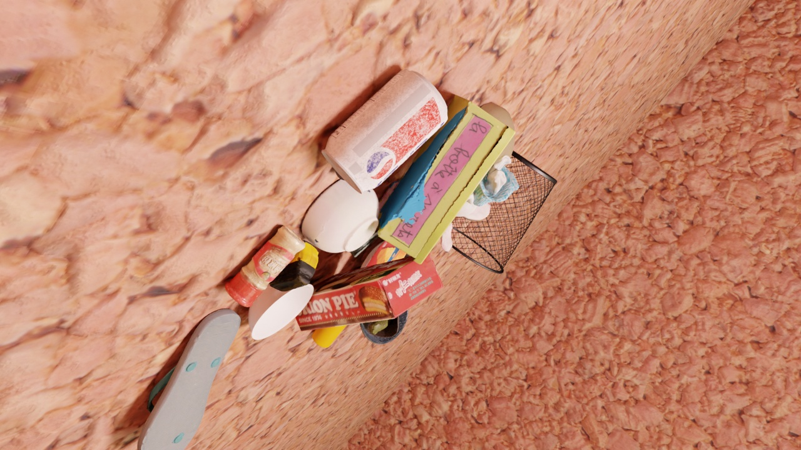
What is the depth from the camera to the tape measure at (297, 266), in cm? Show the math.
Opposite edges: (317, 249), (281, 291)
Real size parallel to the image plane ≈ 7.2 cm
Size in the image = √((317 - 281)² + (291 - 249)²) = 55 px
Focal length ≈ 570 px
Distance from the camera = focal length · real size / size in the image = 570 · 7.2 / 55 = 74.6 cm
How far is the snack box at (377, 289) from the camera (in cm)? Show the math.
Opposite edges: (296, 317), (441, 281)
Real size parallel to the image plane ≈ 22.8 cm
Size in the image = √((441 - 296)² + (317 - 281)²) = 149 px
Distance from the camera = focal length · real size / size in the image = 570 · 22.8 / 149 = 87.2 cm
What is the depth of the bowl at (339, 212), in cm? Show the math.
Opposite edges: (301, 223), (378, 223)
Real size parallel to the image plane ≈ 10.5 cm
Size in the image = 378 - 301 = 77 px
Distance from the camera = focal length · real size / size in the image = 570 · 10.5 / 77 = 77.7 cm
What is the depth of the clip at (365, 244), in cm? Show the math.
Opposite edges: (377, 230), (352, 256)
Real size parallel to the image plane ≈ 6.0 cm
Size in the image = √((377 - 352)² + (256 - 230)²) = 36 px
Distance from the camera = focal length · real size / size in the image = 570 · 6.0 / 36 = 95.0 cm
